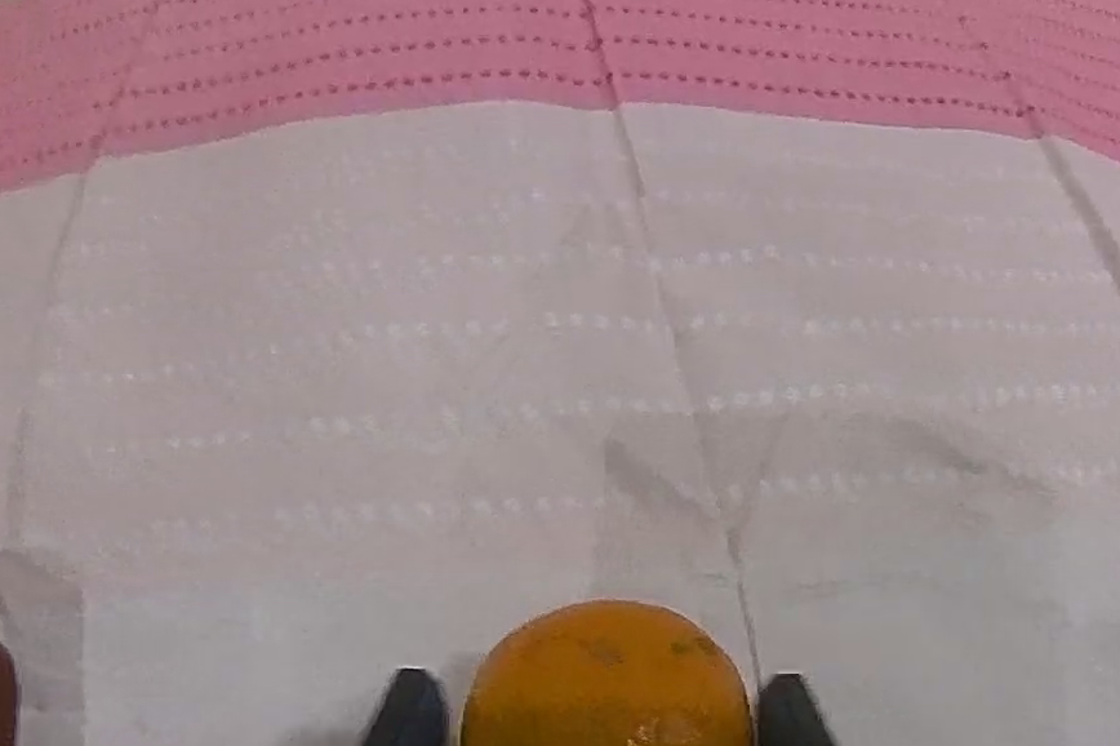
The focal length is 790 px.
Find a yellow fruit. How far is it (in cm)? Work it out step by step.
Position in the image: (609, 714)
Edges: (461, 733), (751, 733)
Apparent span = 751 − 461 = 290 px
True span ≈ 4.0 cm
Distance = focal length × true span ÷ apparent span = 790 × 4.0 ÷ 290 = 10.9 cm
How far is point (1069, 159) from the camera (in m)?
0.211
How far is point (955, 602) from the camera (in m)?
0.145
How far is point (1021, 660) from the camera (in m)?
0.140
